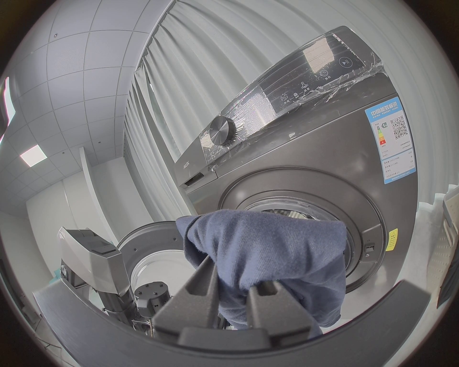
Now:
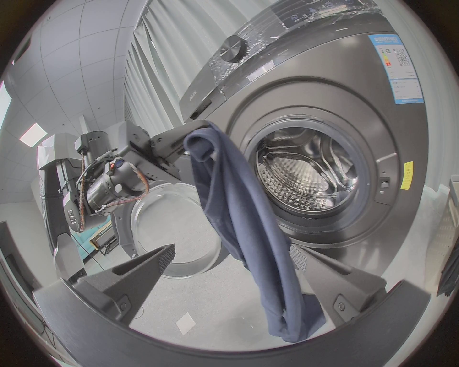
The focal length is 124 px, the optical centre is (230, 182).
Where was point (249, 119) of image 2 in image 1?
[240, 196]
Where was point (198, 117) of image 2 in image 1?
[192, 184]
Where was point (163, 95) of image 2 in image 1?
[161, 142]
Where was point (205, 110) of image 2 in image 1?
[198, 180]
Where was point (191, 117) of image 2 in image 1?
[186, 183]
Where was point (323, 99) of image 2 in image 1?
[309, 185]
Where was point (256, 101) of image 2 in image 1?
[245, 182]
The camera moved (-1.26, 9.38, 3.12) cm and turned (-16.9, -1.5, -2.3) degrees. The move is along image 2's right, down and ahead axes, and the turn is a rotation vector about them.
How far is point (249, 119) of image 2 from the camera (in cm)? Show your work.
In image 1: (240, 196)
Lens distortion: too large to triangulate
Depth by eye ≈ 26.9 cm
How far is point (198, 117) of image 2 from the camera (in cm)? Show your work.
In image 1: (192, 184)
Lens distortion: too large to triangulate
Depth by eye ≈ 35.9 cm
